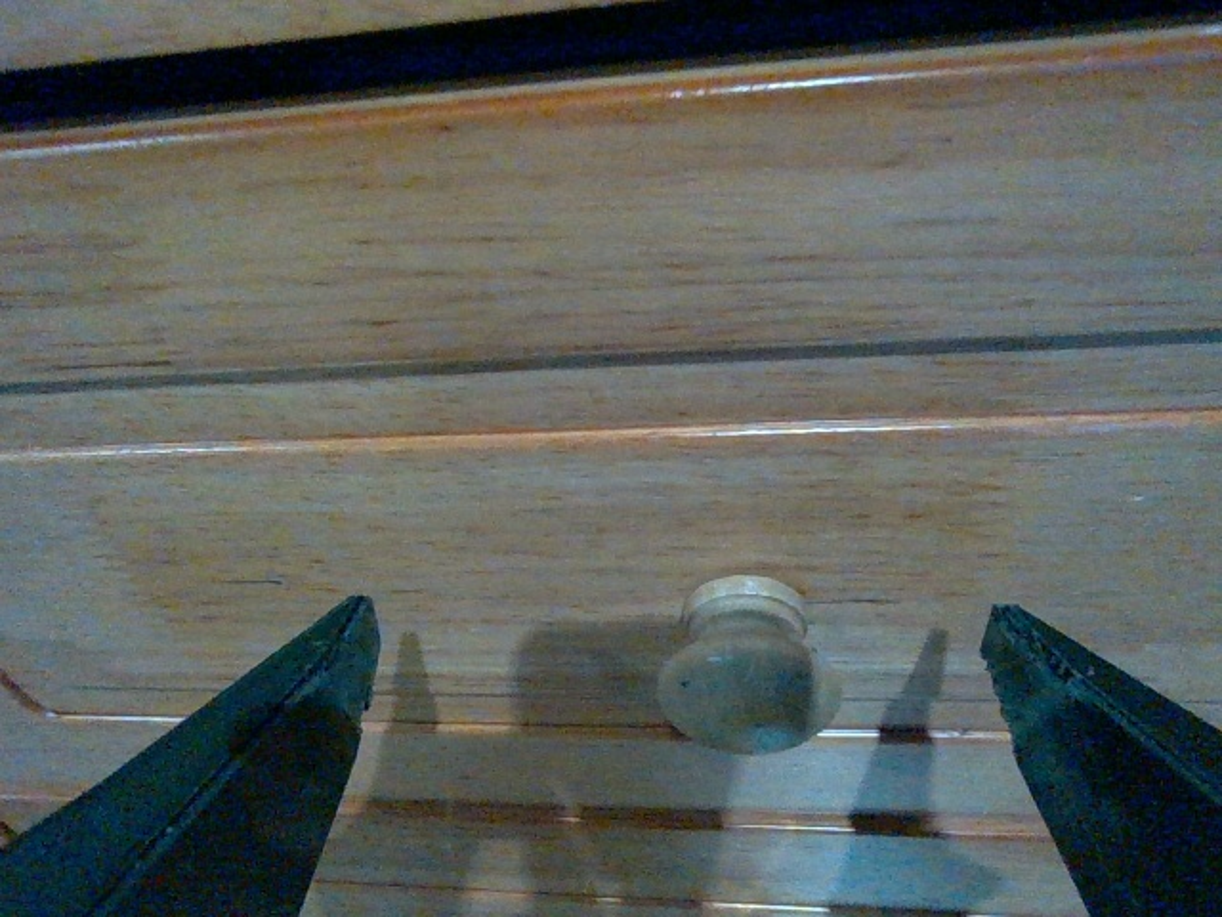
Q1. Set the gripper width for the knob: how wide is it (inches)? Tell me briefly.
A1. To fit around the knob, the fingers should spread 0.9 inches.

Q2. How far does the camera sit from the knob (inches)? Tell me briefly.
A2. The depth of the knob is 4.2 inches.

